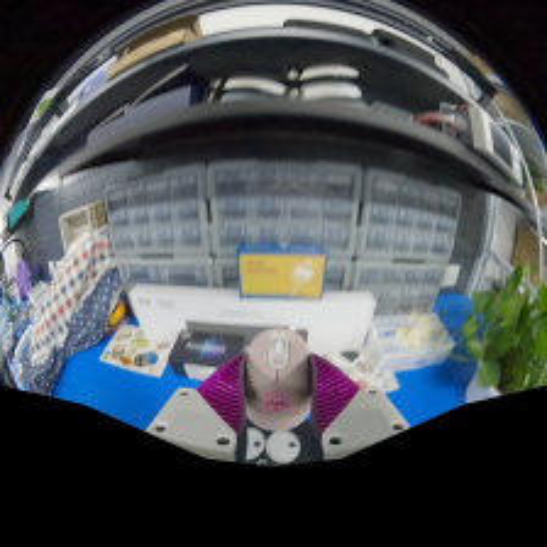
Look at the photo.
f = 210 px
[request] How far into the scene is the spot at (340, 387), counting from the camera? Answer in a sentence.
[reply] The camera is separated from the spot at (340, 387) by 10.2 cm.
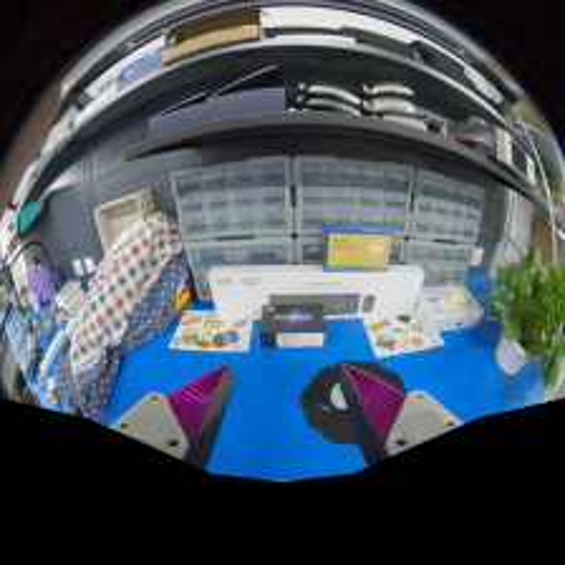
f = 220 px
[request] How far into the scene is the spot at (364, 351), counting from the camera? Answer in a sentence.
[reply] The camera is separated from the spot at (364, 351) by 45.9 cm.
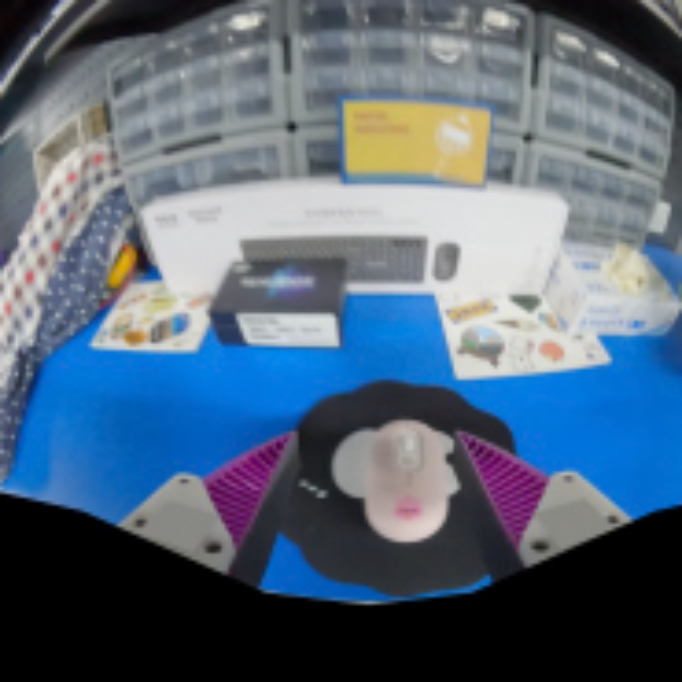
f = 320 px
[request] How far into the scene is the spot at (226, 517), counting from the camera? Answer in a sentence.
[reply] The camera is separated from the spot at (226, 517) by 8.7 cm.
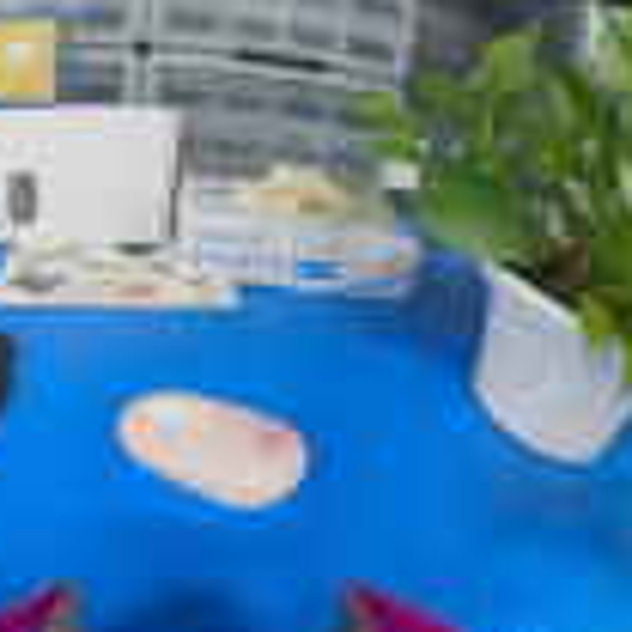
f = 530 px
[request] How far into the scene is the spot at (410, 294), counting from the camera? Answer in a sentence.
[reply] The camera is separated from the spot at (410, 294) by 54.7 cm.
